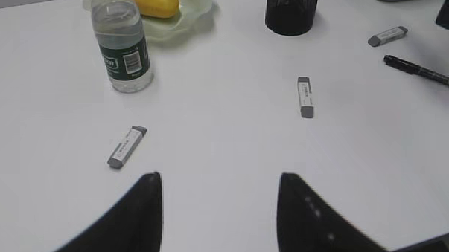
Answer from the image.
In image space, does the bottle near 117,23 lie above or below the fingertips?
Above
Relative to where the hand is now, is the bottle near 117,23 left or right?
left
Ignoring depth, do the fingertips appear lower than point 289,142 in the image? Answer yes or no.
Yes
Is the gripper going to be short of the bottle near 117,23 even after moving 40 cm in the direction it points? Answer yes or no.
No
